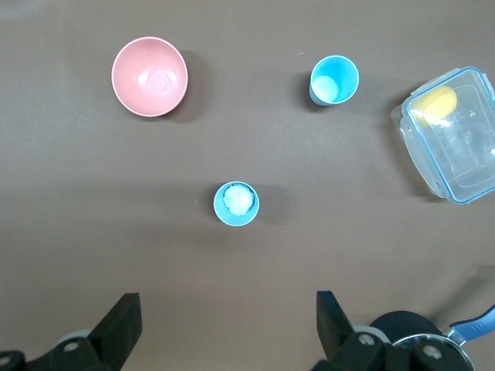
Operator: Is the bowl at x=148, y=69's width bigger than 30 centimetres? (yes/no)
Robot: No.
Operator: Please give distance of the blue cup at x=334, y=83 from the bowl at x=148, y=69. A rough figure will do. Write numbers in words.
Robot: Thirty-four centimetres.
